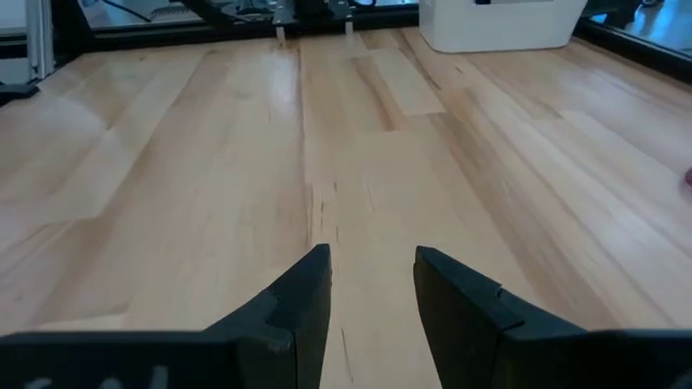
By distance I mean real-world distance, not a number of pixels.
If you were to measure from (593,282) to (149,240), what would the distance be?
0.250 m

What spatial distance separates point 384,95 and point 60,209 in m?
0.291

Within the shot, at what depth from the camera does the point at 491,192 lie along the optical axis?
9.34 inches

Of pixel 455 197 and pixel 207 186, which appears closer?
pixel 455 197

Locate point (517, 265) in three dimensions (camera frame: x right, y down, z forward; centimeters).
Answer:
(9.4, 3.7, 18.9)

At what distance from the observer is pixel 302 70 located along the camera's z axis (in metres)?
0.429

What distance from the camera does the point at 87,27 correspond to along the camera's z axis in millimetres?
517

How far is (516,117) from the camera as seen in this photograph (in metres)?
0.317

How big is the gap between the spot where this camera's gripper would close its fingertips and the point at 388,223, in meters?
0.110

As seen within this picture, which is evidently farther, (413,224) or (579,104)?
(579,104)

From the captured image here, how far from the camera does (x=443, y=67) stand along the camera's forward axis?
0.419m

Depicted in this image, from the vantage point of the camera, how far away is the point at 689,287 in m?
0.174

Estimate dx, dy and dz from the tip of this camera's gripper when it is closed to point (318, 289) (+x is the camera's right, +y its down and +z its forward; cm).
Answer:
(-1.6, 0.1, -3.3)

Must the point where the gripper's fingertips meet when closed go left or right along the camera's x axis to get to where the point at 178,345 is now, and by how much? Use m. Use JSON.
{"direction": "left", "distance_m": 0.027}

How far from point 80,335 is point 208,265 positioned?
0.172 meters

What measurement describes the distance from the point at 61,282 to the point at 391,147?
234 mm

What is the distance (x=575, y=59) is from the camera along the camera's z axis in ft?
1.384

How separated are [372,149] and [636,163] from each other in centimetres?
19.4

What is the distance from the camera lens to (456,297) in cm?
7.6

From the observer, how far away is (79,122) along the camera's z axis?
1.136ft

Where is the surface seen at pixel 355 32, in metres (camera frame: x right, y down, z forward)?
(0.018, -0.256, 0.547)

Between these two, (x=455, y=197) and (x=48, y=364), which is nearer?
(x=48, y=364)

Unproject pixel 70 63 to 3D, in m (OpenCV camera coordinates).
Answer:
(-0.388, -0.190, 0.495)

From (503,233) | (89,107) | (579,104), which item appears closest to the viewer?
(503,233)

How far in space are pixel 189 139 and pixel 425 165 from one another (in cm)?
20.5

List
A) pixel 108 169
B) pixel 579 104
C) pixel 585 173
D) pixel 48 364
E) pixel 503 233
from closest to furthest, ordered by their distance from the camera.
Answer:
pixel 48 364, pixel 503 233, pixel 585 173, pixel 108 169, pixel 579 104

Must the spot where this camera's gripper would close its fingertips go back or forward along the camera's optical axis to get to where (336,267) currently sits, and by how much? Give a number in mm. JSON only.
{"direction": "forward", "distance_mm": 84}
